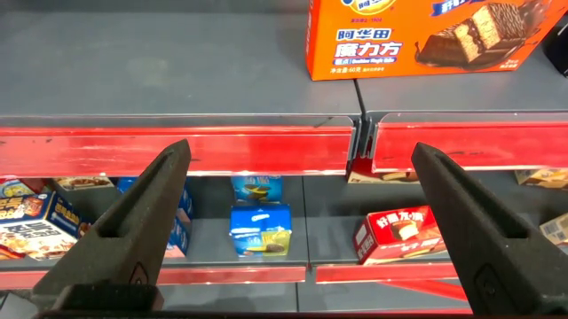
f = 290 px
[request] Does the spot at 208,105 appear closer to the camera than the spot at 400,245 in this picture? Yes or no?
[reply] Yes.
[request] The spot at 208,105 is how far from the spot at 435,300? Use a full sentence.
[reply] From the spot at 435,300 to the spot at 208,105 it is 25.5 in.
[request] Out of the spot at 264,44 and the spot at 114,233, which one is the farther away? Use a full sentence.
[reply] Depth comparison of the spot at 264,44 and the spot at 114,233: the farther is the spot at 264,44.
